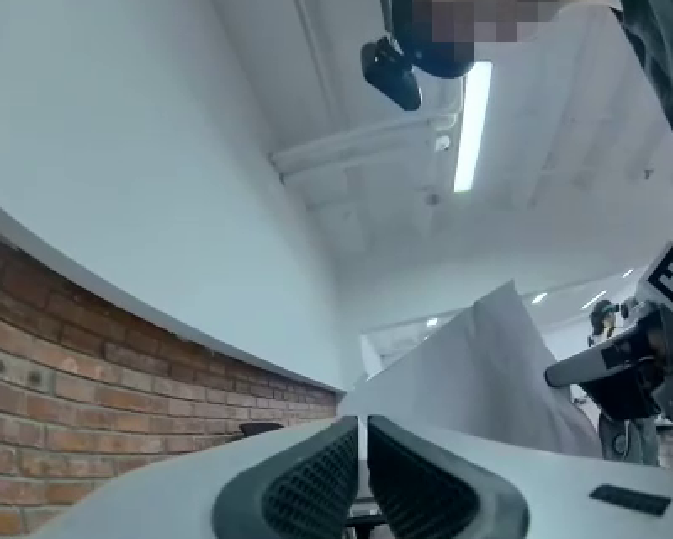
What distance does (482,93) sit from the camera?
1499 mm

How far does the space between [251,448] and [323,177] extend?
2.418 metres

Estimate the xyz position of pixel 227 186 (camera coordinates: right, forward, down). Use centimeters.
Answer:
(-50.7, 113.2, -39.3)

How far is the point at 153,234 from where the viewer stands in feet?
2.136

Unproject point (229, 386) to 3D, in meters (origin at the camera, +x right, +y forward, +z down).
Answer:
(-0.471, 0.994, 0.498)

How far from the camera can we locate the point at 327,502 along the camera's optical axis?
0.073 metres

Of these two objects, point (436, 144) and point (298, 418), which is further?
point (436, 144)

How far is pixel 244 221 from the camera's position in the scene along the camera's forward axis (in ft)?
4.072

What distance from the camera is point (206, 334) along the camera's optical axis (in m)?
0.777

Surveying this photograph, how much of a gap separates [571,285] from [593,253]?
0.688m

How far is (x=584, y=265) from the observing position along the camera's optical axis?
251.2cm

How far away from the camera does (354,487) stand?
88 mm

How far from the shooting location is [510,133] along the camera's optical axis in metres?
2.038

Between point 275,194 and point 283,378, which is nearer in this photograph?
point 283,378

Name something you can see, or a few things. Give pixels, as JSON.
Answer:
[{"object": "sheet", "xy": [480, 368]}]

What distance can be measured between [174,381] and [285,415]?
0.844m

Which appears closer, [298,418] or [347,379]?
[298,418]

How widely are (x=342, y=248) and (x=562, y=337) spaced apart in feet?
13.084
